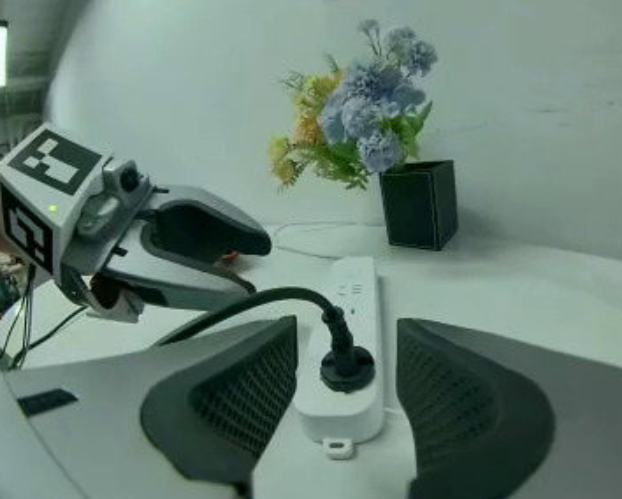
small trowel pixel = not in the image
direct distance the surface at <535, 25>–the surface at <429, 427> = 53 cm
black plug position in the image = <345, 366>
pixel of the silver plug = silver plug not visible
